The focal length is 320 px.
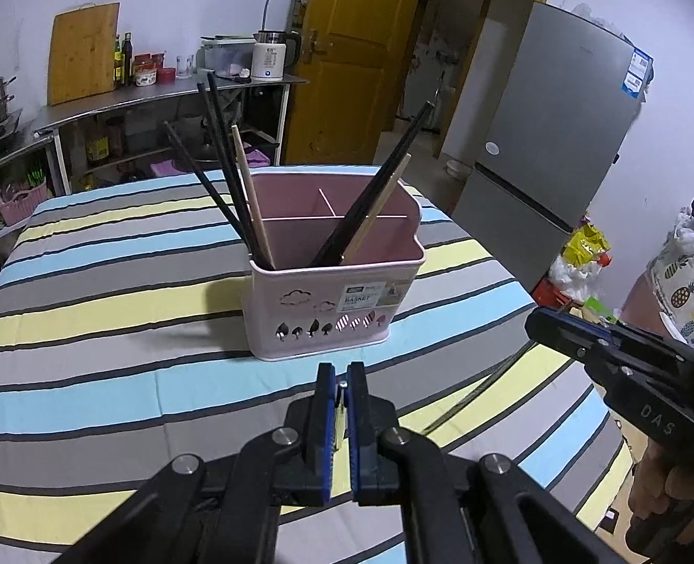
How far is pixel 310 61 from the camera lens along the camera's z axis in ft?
4.328

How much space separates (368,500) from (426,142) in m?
3.690

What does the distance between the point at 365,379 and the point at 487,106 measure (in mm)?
3095

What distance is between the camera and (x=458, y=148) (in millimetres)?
2833

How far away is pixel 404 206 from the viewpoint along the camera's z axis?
0.948 feet

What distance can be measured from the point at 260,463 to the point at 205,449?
0.625ft

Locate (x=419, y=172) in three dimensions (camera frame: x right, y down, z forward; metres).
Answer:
(0.613, -0.923, 2.566)

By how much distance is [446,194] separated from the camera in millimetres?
2368

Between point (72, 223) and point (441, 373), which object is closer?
point (441, 373)

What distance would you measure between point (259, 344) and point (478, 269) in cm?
33.3

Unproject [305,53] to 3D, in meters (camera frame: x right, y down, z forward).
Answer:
(-0.193, -1.111, 1.267)

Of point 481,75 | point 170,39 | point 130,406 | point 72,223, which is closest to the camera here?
point 130,406

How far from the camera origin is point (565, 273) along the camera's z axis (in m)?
1.164

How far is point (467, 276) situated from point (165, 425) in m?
0.408

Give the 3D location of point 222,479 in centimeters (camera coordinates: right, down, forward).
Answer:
(-3.0, 4.8, 6.4)

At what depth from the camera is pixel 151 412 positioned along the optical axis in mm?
218

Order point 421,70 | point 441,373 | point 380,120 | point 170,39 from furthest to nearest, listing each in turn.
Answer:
1. point 421,70
2. point 380,120
3. point 170,39
4. point 441,373

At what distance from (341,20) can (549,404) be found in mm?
1769

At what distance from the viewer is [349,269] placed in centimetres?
23.9

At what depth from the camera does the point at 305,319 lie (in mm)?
270

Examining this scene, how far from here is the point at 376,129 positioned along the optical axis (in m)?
2.054

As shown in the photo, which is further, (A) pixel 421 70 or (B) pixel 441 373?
(A) pixel 421 70

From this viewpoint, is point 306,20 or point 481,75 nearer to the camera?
point 306,20
